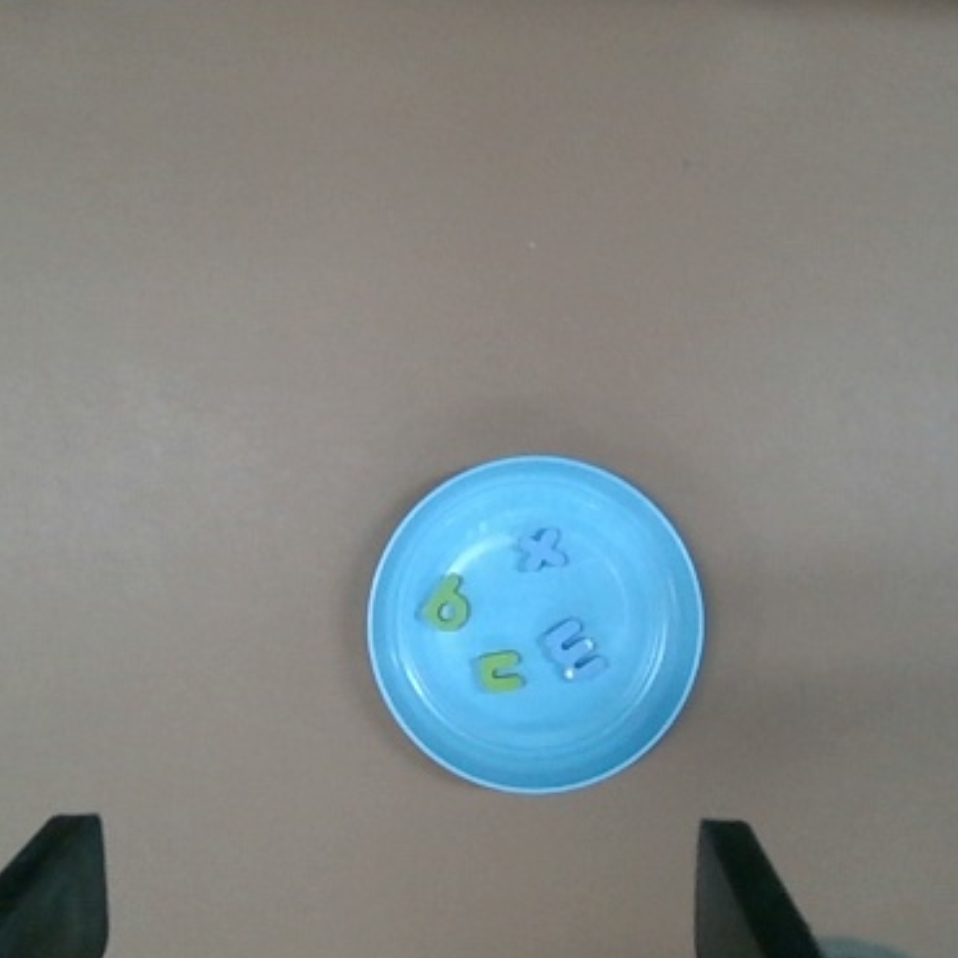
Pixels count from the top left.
How wide is the blue plate from the gripper's point of view?
Answer: approx. 0.199 meters
